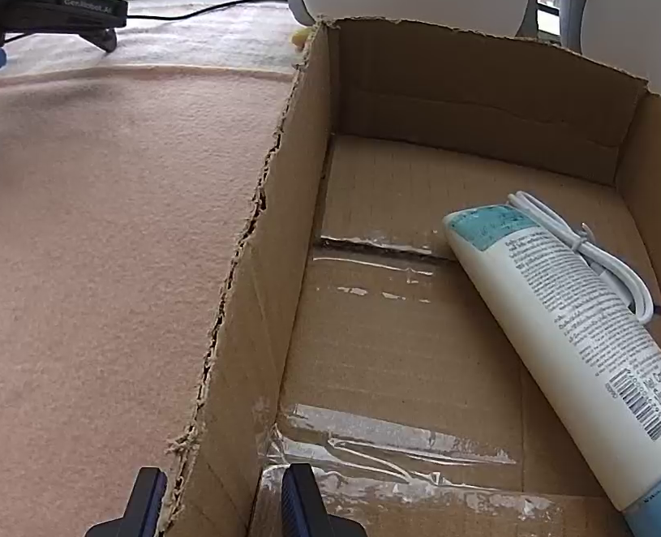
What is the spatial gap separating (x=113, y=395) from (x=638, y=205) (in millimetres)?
244

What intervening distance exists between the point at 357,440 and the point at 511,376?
0.057m

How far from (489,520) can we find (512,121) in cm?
17.8

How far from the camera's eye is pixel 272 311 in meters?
0.127

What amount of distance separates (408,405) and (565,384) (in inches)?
1.89

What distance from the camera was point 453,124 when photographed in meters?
0.230

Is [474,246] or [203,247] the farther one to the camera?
[203,247]

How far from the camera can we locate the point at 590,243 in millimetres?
176

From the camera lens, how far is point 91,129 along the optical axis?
245mm

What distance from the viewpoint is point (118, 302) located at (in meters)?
0.166

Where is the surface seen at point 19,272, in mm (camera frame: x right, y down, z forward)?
(-124, -2, 174)

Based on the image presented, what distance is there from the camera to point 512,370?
6.11 inches

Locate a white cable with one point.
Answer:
(603, 260)

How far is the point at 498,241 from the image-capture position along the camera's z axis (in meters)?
0.162

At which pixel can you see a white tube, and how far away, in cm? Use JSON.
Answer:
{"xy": [586, 366], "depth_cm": 12.7}

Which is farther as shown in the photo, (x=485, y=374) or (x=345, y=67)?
(x=345, y=67)

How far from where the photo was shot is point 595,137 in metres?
0.221

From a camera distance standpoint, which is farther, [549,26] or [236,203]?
[549,26]

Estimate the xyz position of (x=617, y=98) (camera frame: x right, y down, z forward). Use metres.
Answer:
(0.143, -0.087, 0.206)
